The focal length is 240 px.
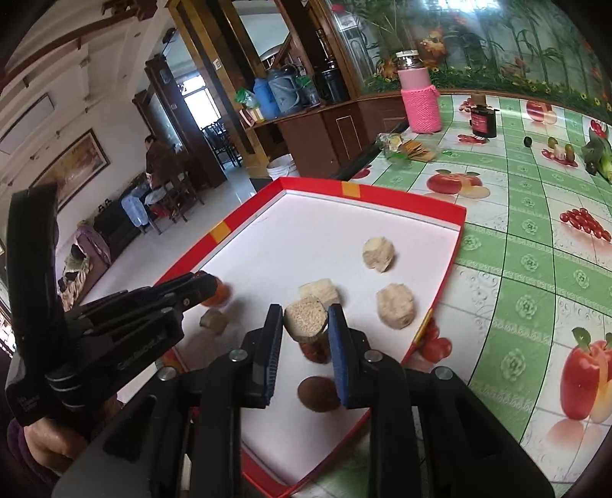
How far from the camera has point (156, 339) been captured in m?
0.09

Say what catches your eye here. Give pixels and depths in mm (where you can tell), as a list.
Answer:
- brown round fruit (318,389): 123 mm
- beige fruit chunk (305,320): 115 mm
- green fruit-print cloth (536,261)

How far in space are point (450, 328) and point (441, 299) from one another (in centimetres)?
2.7

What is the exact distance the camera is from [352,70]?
109.4 cm

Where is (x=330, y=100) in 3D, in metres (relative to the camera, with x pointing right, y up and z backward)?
(0.172, 0.964, -1.268)

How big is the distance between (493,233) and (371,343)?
16.6cm

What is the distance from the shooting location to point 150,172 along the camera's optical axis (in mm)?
2369

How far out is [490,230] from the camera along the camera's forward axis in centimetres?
18.1

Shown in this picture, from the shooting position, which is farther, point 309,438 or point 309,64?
point 309,64

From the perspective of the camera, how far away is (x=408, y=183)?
290 mm

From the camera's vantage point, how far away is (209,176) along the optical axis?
335.9cm

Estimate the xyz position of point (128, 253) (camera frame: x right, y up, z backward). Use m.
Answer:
(-2.842, -0.004, -3.060)

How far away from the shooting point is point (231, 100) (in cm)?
168.8

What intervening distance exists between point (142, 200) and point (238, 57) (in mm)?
2308

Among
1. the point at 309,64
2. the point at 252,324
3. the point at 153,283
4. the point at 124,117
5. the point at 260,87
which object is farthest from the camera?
the point at 124,117

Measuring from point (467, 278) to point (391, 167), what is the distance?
239 mm

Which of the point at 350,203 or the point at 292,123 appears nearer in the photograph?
the point at 350,203

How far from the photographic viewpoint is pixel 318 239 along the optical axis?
25.0cm
